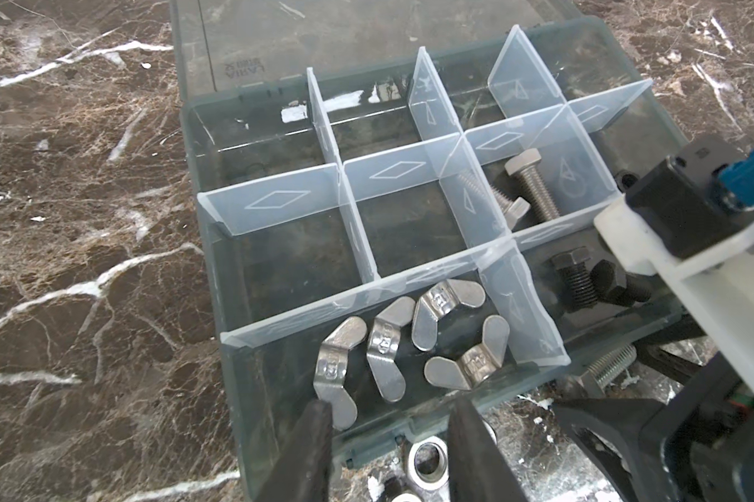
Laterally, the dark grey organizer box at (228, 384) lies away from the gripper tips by 6.9 centimetres left.
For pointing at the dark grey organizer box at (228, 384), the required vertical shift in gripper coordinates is down.
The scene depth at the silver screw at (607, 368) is 22.2 centimetres.
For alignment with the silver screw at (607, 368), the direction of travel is right.
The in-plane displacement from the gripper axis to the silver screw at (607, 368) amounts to 13.0 centimetres right and 9.1 centimetres down.
